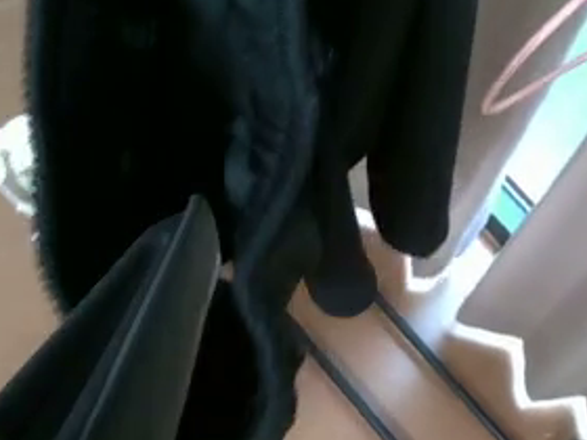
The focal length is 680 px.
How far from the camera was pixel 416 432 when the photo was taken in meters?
1.20

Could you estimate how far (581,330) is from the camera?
3.273 feet

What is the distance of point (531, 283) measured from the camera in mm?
1080

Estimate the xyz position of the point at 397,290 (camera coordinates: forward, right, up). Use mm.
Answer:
(1336, 207, -140)

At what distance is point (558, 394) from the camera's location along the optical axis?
1197mm

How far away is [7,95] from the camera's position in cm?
149.0

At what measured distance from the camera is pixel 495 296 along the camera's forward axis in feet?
3.79

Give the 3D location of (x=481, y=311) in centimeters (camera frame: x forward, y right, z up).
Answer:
(122.5, 34.8, -16.9)

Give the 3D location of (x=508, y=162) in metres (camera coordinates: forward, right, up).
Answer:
(0.971, 0.315, 0.085)

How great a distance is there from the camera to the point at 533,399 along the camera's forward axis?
1.23m

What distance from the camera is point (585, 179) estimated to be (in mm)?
812

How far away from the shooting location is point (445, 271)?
53.15 inches
